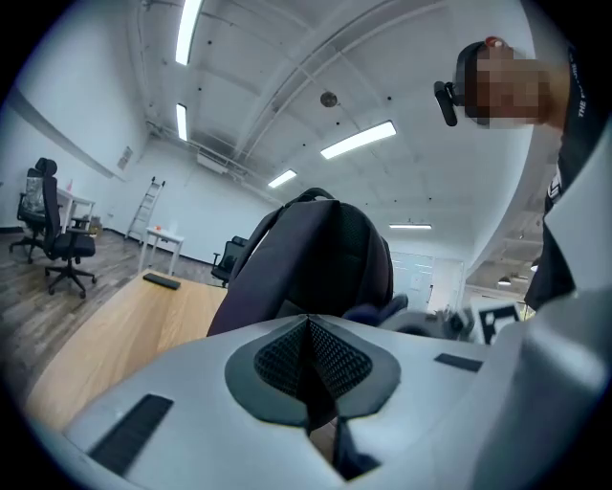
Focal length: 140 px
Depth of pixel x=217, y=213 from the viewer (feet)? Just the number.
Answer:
13.3
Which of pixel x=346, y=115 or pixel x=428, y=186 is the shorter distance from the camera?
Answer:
pixel x=346, y=115
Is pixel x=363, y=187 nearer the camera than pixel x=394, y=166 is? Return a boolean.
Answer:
false
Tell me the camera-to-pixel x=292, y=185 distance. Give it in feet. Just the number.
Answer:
16.7
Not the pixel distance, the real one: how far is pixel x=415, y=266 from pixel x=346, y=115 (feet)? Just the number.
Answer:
16.0
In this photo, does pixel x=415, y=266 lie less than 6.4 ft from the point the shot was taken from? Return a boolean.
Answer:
false
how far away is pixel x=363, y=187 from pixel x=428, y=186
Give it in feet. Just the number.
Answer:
6.1
